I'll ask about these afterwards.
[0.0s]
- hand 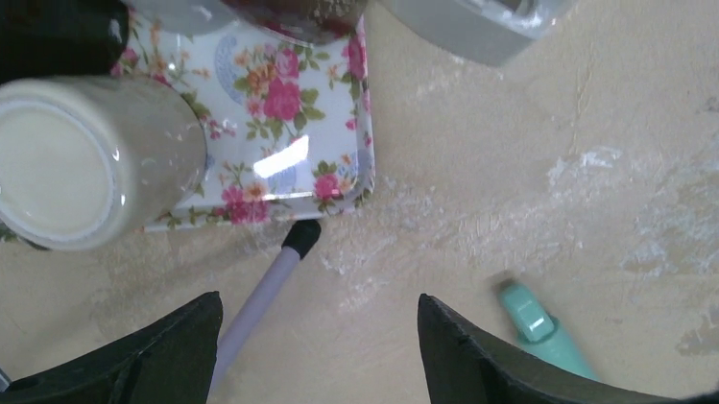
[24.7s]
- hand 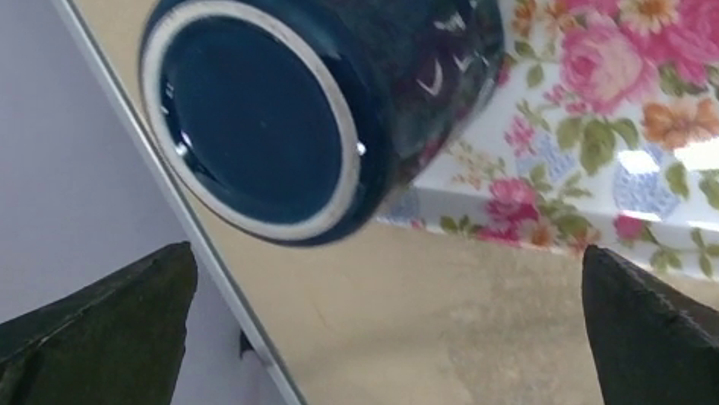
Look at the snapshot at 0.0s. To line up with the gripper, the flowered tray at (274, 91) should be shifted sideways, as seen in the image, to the right.
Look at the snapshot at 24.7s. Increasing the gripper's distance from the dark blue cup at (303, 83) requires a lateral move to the right.
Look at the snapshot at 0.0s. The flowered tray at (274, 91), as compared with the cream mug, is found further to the right in the image.
